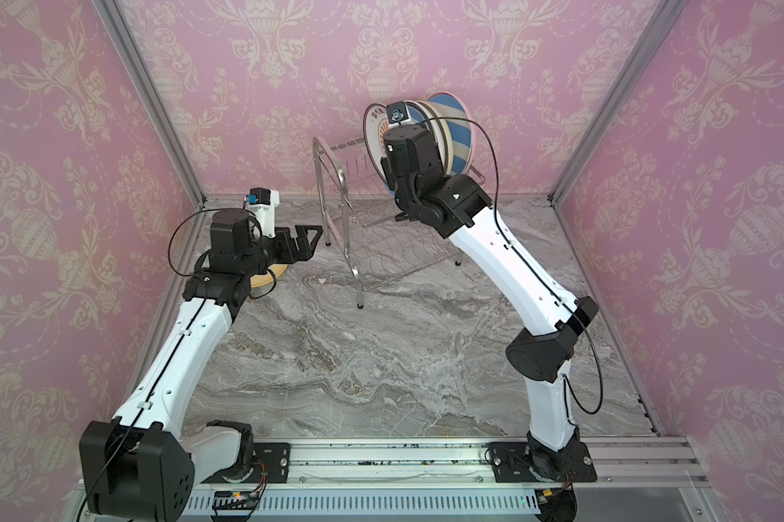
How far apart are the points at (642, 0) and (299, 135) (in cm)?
86.7
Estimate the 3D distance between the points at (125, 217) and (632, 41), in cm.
127.7
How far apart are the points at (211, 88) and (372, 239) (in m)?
0.592
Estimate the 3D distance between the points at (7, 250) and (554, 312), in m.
0.825
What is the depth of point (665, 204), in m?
0.840
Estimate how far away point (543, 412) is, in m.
0.605
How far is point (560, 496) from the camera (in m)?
0.732
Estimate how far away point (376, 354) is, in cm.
90.0
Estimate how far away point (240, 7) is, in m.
0.833
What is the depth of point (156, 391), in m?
0.433
